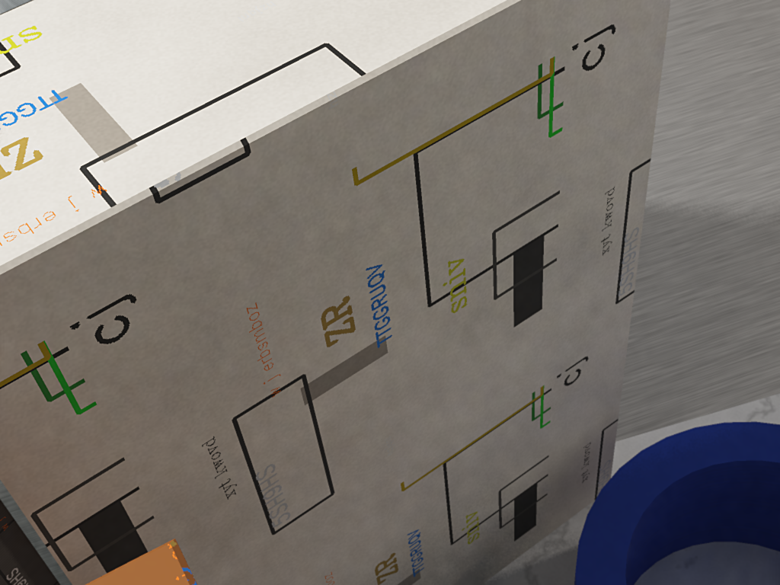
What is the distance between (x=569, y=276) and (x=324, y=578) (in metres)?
0.10

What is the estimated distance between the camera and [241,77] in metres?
0.18

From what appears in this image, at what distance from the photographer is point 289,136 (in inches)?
6.90

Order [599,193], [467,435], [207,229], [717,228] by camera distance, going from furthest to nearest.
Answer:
1. [717,228]
2. [467,435]
3. [599,193]
4. [207,229]

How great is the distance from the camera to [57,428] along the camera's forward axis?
0.601ft

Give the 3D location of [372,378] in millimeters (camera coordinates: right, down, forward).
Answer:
(-4, 18, 232)

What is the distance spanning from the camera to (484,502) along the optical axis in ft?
1.00

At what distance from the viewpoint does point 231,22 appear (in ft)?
0.63

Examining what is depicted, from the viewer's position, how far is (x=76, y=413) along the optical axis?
184mm

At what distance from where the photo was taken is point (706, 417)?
14.72 inches

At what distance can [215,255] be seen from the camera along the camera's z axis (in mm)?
181

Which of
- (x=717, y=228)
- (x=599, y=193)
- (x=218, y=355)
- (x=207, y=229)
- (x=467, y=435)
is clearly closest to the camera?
(x=207, y=229)

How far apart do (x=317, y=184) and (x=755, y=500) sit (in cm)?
19.9

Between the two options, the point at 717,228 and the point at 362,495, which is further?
the point at 717,228

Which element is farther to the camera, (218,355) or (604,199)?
(604,199)

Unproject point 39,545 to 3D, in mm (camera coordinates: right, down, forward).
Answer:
(-117, 85, 366)

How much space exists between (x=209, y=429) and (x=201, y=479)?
0.01m

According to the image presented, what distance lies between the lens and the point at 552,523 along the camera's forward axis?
346mm

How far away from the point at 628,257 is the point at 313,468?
0.09 meters

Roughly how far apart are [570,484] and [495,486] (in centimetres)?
4.2

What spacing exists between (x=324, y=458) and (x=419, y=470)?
3.8 centimetres

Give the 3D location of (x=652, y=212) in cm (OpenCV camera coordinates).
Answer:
(10.6, -3.2, 44.0)

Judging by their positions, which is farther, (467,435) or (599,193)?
(467,435)
